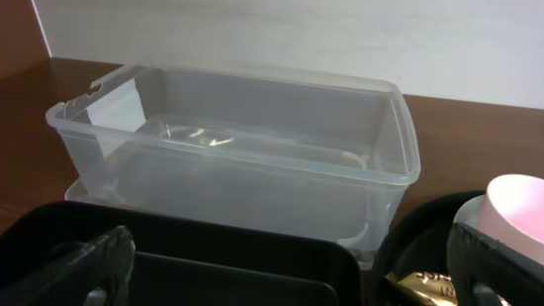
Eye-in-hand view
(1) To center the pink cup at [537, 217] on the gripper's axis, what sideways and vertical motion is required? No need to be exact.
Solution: It's 21 centimetres to the right and 11 centimetres down in the gripper's frame.
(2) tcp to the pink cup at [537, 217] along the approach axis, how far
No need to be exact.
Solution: The pink cup at [537, 217]: 14 centimetres.
